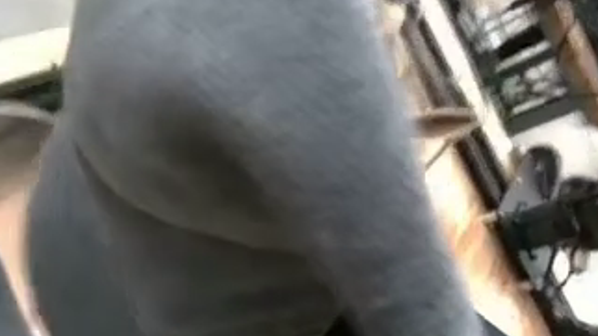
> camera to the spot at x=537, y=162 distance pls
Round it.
The camera is 90 centimeters from the spot at x=537, y=162.
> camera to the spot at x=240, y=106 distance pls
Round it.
The camera is 9 centimeters from the spot at x=240, y=106.
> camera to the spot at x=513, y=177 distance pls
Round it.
The camera is 84 centimeters from the spot at x=513, y=177.
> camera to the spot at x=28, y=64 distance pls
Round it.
The camera is 36 centimeters from the spot at x=28, y=64.
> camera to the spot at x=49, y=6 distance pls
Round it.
The camera is 145 centimeters from the spot at x=49, y=6.
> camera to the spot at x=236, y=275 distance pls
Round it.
The camera is 10 centimeters from the spot at x=236, y=275.
